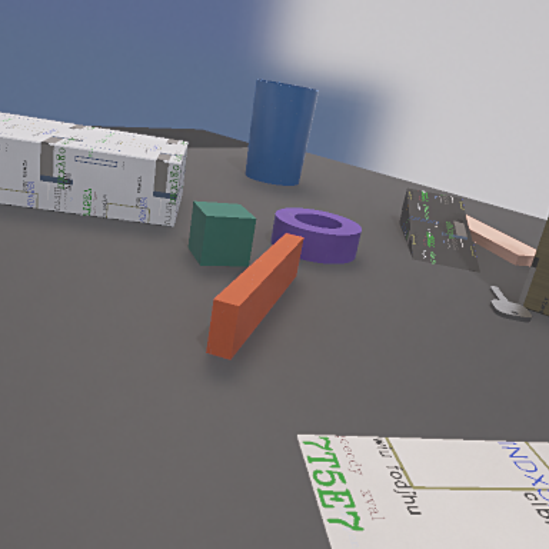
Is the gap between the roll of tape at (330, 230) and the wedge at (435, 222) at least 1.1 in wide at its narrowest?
yes
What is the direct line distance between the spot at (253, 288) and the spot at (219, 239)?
3.3 in
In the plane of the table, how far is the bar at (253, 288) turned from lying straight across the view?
74°
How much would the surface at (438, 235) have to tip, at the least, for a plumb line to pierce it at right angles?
16°
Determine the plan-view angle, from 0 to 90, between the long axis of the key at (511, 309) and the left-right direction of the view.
84°
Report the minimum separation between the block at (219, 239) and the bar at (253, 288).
0.7 in
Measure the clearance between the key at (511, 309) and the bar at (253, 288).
4.5 in
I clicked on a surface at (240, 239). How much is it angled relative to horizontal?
90°
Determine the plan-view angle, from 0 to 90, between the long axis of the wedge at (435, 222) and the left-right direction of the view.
83°
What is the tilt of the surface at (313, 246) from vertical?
0°
